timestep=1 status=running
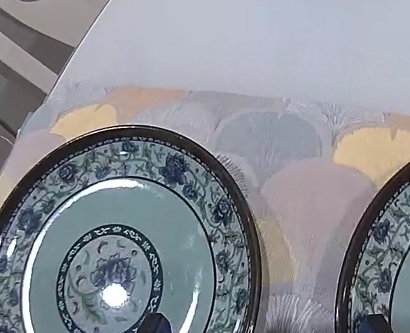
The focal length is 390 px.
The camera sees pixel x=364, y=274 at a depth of 152 mm.
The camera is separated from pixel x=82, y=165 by 230 mm.
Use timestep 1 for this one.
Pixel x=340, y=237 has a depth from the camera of 171 mm.
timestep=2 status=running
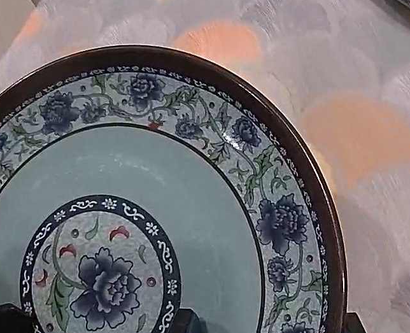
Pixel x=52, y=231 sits 140 mm from the camera.
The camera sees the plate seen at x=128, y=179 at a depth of 138 mm.
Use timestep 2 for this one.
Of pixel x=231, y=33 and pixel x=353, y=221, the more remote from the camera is pixel x=231, y=33.
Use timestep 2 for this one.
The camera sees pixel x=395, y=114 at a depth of 173 mm.
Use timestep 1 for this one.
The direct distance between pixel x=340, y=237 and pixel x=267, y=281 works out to 39 mm.
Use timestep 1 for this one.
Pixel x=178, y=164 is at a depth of 207 mm.
